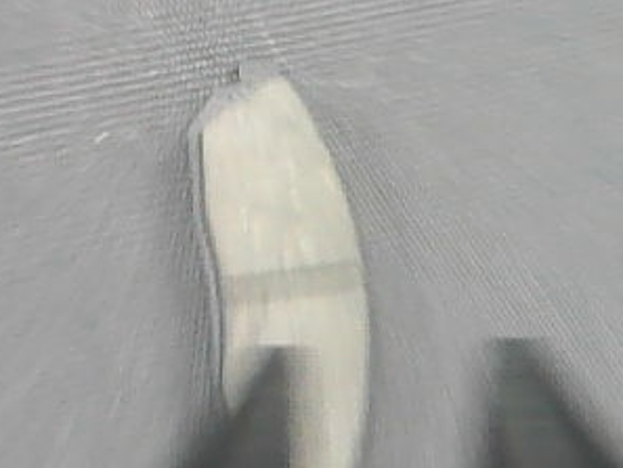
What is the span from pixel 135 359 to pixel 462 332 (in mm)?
80

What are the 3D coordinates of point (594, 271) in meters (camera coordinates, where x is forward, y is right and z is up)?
(0.270, 0.075, -0.010)

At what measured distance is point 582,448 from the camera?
9.9 centimetres

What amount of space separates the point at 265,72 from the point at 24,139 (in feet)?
0.20

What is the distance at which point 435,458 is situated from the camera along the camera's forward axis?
0.26 m

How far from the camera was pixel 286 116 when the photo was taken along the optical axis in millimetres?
255

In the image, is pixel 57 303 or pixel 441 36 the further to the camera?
pixel 441 36

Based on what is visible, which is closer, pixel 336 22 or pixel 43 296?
pixel 43 296

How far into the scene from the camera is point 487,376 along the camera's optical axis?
26.2 cm

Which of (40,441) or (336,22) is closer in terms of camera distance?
(40,441)

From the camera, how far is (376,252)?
0.864 feet

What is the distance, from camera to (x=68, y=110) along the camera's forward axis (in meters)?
0.26

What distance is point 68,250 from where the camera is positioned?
0.25m

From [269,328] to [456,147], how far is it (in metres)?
0.07

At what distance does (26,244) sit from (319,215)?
0.07 m

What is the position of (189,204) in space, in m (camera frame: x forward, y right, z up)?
(0.259, -0.030, 0.007)

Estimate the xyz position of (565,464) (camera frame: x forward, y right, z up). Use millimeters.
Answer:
(110, 27, -24)

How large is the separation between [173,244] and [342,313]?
0.04 m

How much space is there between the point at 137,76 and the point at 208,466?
0.599 feet

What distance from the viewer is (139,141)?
0.26 metres

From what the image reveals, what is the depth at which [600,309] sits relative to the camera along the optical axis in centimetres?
26.8
